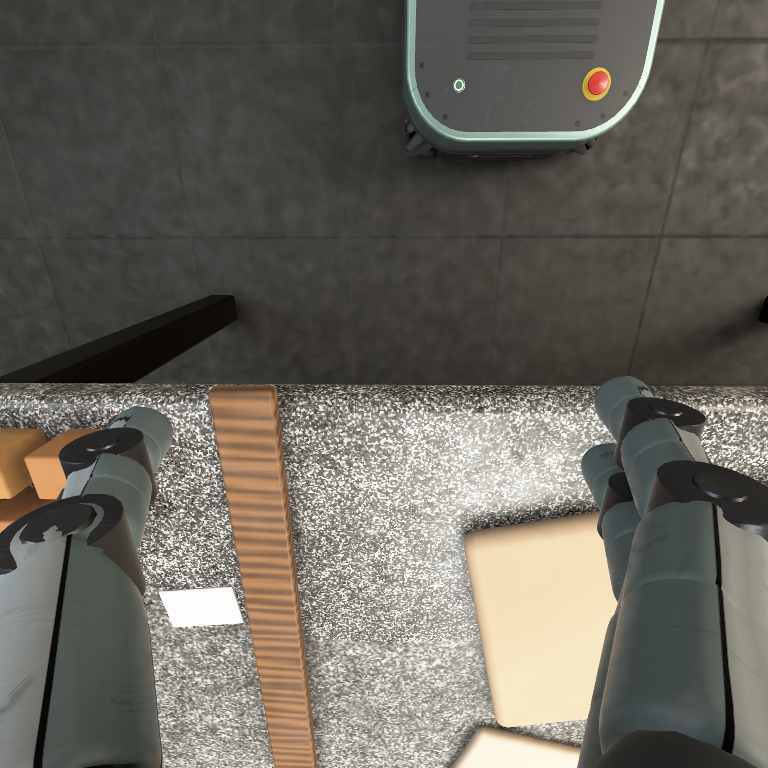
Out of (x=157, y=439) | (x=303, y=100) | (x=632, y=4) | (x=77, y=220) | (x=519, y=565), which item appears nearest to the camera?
(x=157, y=439)

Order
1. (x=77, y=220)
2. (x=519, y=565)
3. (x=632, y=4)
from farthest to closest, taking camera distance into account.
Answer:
(x=77, y=220)
(x=632, y=4)
(x=519, y=565)

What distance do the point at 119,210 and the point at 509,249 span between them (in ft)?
3.262

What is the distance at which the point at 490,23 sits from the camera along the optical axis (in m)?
0.659

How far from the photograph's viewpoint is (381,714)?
55.6cm

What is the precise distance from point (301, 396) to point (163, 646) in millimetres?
401

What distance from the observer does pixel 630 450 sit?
3.54 inches

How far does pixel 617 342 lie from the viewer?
111.2 centimetres

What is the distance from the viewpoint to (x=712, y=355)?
44.14 inches

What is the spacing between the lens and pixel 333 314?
1.097m

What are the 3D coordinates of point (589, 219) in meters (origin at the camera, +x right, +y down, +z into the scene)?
(0.513, -0.411, 0.997)

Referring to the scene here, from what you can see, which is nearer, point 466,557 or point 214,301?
point 466,557

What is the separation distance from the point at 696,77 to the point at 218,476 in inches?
49.41

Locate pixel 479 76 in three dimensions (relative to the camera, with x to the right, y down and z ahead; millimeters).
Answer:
(164, -529, 687)

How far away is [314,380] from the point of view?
116.9cm

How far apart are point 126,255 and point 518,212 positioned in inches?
39.99

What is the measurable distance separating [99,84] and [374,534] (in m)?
1.161

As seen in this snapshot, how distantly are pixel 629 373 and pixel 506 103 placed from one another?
2.644ft

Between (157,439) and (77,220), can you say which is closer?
(157,439)

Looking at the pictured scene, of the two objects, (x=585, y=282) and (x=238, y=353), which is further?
(x=238, y=353)

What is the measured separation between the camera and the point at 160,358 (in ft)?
2.399

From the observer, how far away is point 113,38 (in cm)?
87.9

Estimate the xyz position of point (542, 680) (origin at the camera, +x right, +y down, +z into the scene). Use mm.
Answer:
(191, 358, 482)
